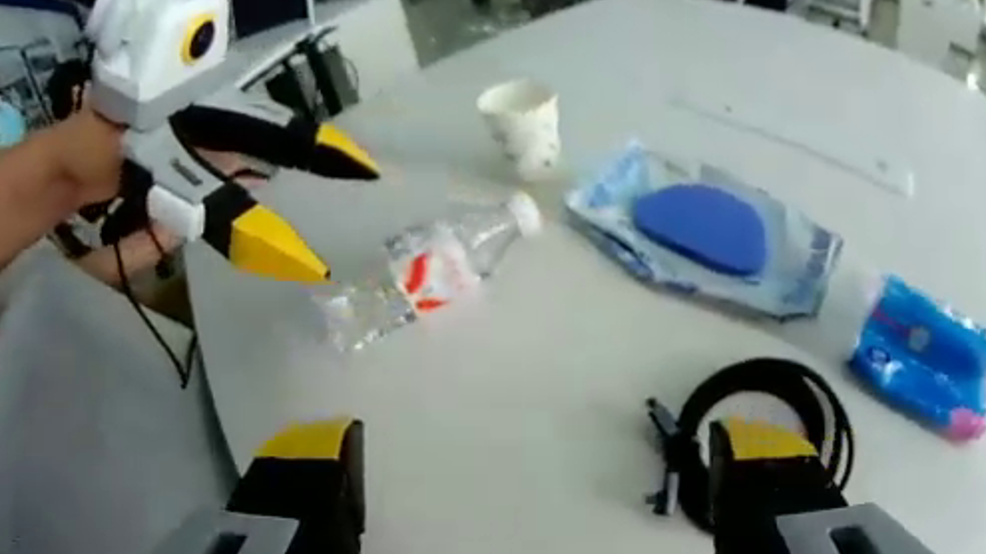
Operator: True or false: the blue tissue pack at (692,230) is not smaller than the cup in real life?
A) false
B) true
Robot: B
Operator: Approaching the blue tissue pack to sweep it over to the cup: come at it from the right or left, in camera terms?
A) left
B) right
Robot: B
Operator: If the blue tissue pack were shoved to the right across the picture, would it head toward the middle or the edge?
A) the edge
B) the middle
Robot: A
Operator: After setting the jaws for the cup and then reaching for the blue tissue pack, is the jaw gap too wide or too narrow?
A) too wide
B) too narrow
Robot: B
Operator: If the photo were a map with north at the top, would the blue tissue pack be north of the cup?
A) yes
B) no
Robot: B
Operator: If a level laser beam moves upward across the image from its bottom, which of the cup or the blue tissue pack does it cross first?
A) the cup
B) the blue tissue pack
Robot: B
